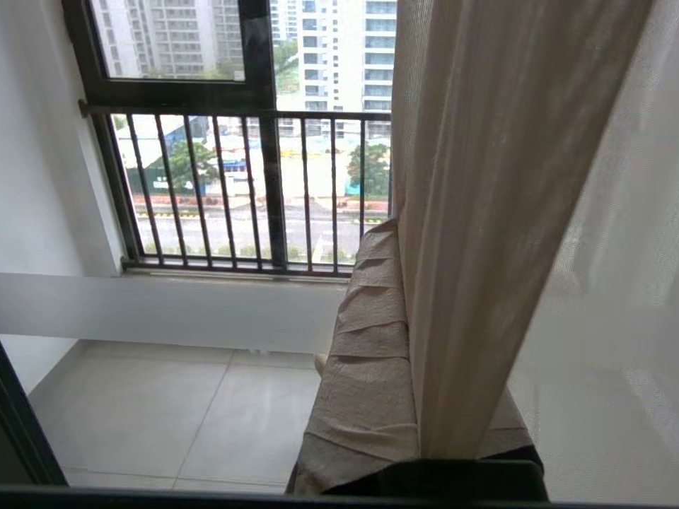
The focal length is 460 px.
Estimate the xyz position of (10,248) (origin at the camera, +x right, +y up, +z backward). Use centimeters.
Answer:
(-114.2, 2.1, -164.2)

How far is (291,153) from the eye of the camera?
69.62 inches

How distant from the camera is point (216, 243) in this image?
2.013 meters

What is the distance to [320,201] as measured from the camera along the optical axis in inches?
72.32

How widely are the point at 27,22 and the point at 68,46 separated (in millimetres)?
128

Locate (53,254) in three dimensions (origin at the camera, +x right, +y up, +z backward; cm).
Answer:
(-110.5, -0.2, -182.4)

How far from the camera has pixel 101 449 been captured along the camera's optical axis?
1.587 meters

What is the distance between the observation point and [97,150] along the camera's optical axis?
187.6 centimetres

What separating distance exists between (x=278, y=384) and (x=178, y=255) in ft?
2.427

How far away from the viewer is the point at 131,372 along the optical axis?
184.2cm

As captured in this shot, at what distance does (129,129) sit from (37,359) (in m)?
0.944

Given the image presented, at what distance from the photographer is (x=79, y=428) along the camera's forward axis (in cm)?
165.6

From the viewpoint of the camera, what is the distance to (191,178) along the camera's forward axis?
1890 millimetres

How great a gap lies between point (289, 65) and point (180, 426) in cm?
134.4

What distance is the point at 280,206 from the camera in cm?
187.9

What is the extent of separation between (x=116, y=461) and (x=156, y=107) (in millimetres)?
1268

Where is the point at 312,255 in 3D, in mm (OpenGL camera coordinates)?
(-110, -7, -1968)

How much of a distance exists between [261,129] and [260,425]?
1088 millimetres
